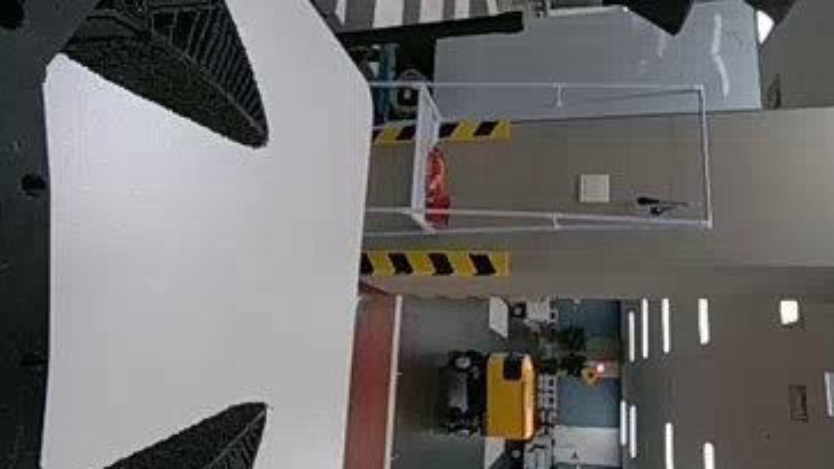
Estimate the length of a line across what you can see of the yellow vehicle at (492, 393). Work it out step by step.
True size ≈ 72.0 cm
Edges: (488, 435), (496, 355)
Size in pixels = sqrt((496 - 488)^2 + (435 - 355)^2) = 80 px
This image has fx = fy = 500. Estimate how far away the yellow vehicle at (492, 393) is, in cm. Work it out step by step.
Distance from the camera = focal length * true size / size in pixels = 500 * 72.0 / 80 = 450.0 cm
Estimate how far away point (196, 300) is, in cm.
35.2
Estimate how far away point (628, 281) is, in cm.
230.9
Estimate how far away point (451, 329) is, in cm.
466.0
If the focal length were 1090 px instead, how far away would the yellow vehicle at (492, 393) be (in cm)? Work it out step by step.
Distance from the camera = focal length * true size / size in pixels = 1090 * 72.0 / 80 = 981.0 cm
